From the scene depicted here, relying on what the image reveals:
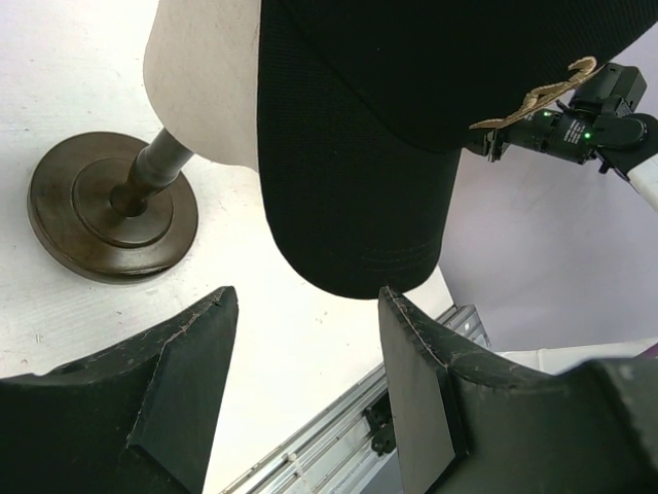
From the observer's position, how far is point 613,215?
634mm

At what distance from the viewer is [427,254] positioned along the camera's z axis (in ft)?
0.678

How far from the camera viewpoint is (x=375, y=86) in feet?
0.443

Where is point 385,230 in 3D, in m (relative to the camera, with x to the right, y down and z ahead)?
(0.029, -0.009, 0.181)

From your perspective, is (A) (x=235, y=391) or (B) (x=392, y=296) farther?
(A) (x=235, y=391)

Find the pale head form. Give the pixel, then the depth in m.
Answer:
(200, 82), 0.189 m

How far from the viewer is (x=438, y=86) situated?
5.27 inches

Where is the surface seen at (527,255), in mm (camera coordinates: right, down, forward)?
(378, 9, 735)

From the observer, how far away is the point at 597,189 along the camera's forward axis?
63.8 centimetres

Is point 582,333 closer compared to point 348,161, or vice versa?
point 348,161

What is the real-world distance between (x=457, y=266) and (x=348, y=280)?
69.7 centimetres

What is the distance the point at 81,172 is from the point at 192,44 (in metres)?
0.255

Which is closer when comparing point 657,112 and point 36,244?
point 36,244

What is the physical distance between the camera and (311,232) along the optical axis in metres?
0.170

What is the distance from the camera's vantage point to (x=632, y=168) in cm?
44.5

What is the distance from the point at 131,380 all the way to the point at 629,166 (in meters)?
0.548

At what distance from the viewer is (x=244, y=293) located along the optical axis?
48.0 cm

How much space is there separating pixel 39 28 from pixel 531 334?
2.875ft

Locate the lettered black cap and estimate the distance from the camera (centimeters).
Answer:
(360, 154), 15.5 centimeters
